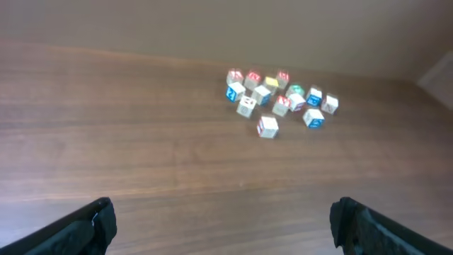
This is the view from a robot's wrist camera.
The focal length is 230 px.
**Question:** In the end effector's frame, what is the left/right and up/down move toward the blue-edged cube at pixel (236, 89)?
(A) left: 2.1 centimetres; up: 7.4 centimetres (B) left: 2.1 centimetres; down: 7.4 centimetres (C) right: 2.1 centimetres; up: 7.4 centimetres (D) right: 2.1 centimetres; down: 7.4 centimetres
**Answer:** D

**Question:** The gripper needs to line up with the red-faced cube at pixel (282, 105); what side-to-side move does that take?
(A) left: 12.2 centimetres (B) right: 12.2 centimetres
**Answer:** B

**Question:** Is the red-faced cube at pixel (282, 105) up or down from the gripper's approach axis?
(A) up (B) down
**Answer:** B

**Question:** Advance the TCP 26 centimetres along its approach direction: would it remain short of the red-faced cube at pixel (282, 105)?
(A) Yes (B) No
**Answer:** A

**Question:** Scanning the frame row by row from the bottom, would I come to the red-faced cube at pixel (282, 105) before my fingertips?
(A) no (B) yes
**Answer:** A

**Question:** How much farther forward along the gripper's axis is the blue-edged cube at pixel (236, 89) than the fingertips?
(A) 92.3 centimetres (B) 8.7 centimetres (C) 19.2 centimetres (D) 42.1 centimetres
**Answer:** D

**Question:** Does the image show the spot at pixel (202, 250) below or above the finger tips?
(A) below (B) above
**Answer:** A

